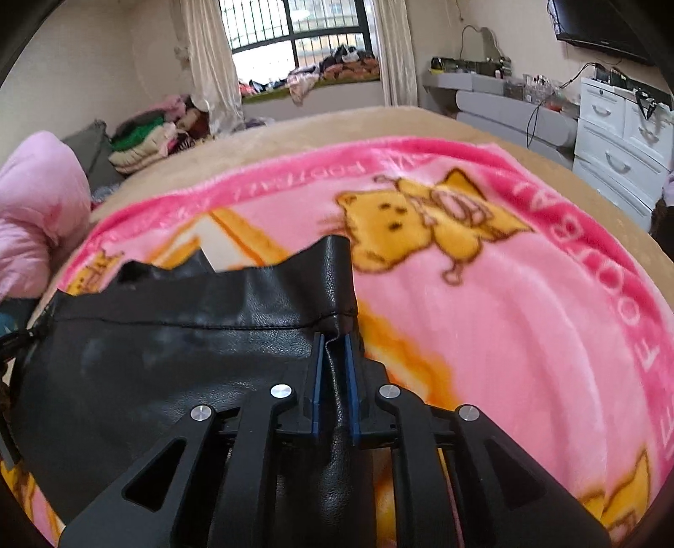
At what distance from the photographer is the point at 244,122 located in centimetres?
205.7

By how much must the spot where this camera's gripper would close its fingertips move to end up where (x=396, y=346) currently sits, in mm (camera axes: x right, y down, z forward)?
(39, 9, 31)

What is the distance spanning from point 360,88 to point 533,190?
8.315 feet

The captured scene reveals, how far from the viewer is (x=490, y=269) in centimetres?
18.6

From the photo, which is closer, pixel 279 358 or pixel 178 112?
pixel 279 358

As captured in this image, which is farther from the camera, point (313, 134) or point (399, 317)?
point (313, 134)

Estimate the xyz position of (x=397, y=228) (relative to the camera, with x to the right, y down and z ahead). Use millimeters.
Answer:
(63, -49, 252)

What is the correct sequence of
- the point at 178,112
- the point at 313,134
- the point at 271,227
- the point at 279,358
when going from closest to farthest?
the point at 279,358, the point at 271,227, the point at 313,134, the point at 178,112

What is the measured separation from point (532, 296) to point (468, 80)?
6.633 feet

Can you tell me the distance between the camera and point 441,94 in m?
1.919

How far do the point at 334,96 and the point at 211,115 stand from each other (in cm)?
120.4

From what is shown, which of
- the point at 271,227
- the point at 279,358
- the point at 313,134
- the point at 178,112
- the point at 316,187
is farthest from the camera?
the point at 178,112

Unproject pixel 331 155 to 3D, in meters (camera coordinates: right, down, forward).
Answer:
(-0.006, -0.238, 0.469)

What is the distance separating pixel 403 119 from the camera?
2.693 ft

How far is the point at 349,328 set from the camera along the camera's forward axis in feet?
0.393

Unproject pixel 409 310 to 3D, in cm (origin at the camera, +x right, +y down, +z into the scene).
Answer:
(5.3, 2.4, 17.9)

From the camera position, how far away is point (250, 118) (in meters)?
2.177

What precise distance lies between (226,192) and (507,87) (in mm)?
2076

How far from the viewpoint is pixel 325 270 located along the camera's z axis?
14.3 centimetres

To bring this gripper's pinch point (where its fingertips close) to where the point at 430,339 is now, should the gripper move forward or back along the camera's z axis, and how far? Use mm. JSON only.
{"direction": "forward", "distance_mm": 28}

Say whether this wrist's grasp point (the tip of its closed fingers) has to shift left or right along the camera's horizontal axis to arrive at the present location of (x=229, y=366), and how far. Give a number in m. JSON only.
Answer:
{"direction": "left", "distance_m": 0.062}

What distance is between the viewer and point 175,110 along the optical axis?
1477mm

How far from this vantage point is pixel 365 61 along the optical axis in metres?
1.874

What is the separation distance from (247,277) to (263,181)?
318 mm

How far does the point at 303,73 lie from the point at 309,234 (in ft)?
8.959

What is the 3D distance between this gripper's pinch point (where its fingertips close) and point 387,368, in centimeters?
4.3

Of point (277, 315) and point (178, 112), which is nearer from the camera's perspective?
point (277, 315)
